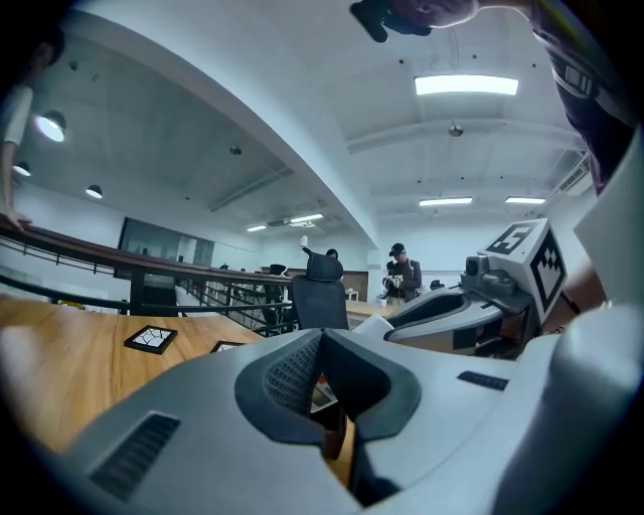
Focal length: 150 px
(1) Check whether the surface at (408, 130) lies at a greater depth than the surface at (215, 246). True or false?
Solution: false
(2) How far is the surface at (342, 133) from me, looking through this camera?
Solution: approx. 2.34 m
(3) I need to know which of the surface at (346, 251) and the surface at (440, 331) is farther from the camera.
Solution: the surface at (346, 251)
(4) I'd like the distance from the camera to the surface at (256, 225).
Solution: approx. 5.73 m
